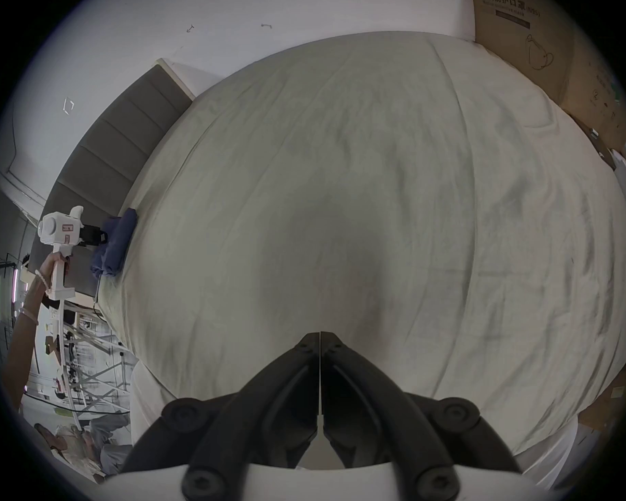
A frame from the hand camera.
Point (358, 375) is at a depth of 6.2 centimetres.
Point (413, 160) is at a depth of 16.1 centimetres.
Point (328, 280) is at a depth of 15.1 centimetres.
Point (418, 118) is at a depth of 17.7 centimetres.
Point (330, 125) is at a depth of 21.5 centimetres.
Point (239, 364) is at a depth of 15.0 centimetres.
